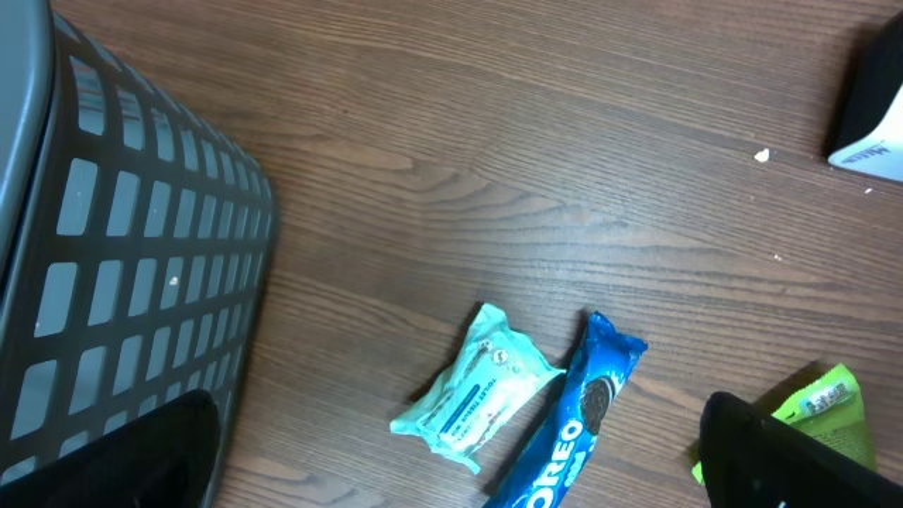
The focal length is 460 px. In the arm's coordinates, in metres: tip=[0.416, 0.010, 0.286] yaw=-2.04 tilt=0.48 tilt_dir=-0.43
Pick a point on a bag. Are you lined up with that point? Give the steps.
Bag: at (810, 409)
Where the gripper would land: (460, 302)
Offset right in the image: about 0.276 m
Offset up in the image: about -0.080 m
Image right, in the arm's axes = (cos(yaw), sin(yaw)) = (cos(-2.04), sin(-2.04)) = (-0.452, -0.892)
Image up, in the arm's axes = (-sin(yaw), cos(yaw)) = (0.892, -0.452)
Move = offset right * image right + offset up * image up = 0.276 * (-0.452, -0.892) + (-0.080) * (0.892, -0.452) = (-0.196, -0.210) m
Target = tip + move = (0.416, 0.010) + (-0.196, -0.210) = (0.220, -0.200) m
Length of the move = sqrt((-0.196)^2 + (-0.210)^2) = 0.287 m
Lined up (within 0.02 m)? 0.287 >= 0.02, so no
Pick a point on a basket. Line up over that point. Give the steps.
Basket: at (127, 254)
Where the gripper would land: (460, 302)
Offset right in the image: about -0.142 m
Offset up in the image: about 0.035 m
Image right, in the arm's axes = (cos(yaw), sin(yaw)) = (cos(-2.04), sin(-2.04)) = (-0.452, -0.892)
Image up, in the arm's axes = (-sin(yaw), cos(yaw)) = (0.892, -0.452)
Move = offset right * image right + offset up * image up = -0.142 * (-0.452, -0.892) + 0.035 * (0.892, -0.452) = (0.095, 0.111) m
Target = tip + move = (0.416, 0.010) + (0.095, 0.111) = (0.511, 0.121) m
Length of the move = sqrt(0.095^2 + 0.111^2) = 0.146 m
Lined up before moving (within 0.02 m)? 0.146 >= 0.02, so no
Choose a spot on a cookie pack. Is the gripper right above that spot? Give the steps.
Cookie pack: at (573, 422)
Where the gripper would land: (460, 302)
Offset right in the image: about 0.086 m
Offset up in the image: about -0.086 m
Image right, in the arm's axes = (cos(yaw), sin(yaw)) = (cos(-2.04), sin(-2.04)) = (-0.452, -0.892)
Image up, in the arm's axes = (-sin(yaw), cos(yaw)) = (0.892, -0.452)
Move = offset right * image right + offset up * image up = 0.086 * (-0.452, -0.892) + (-0.086) * (0.892, -0.452) = (-0.116, -0.038) m
Target = tip + move = (0.416, 0.010) + (-0.116, -0.038) = (0.300, -0.028) m
Length of the move = sqrt((-0.116)^2 + (-0.038)^2) = 0.122 m
Lined up (within 0.02 m)? 0.122 >= 0.02, so no
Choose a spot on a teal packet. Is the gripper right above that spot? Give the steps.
Teal packet: at (473, 395)
Where the gripper would land: (460, 302)
Offset right in the image: about 0.010 m
Offset up in the image: about -0.069 m
Image right, in the arm's axes = (cos(yaw), sin(yaw)) = (cos(-2.04), sin(-2.04)) = (-0.452, -0.892)
Image up, in the arm's axes = (-sin(yaw), cos(yaw)) = (0.892, -0.452)
Move = offset right * image right + offset up * image up = 0.010 * (-0.452, -0.892) + (-0.069) * (0.892, -0.452) = (-0.066, 0.022) m
Target = tip + move = (0.416, 0.010) + (-0.066, 0.022) = (0.350, 0.032) m
Length of the move = sqrt((-0.066)^2 + 0.022^2) = 0.070 m
Lined up (within 0.02 m)? 0.070 >= 0.02, so no
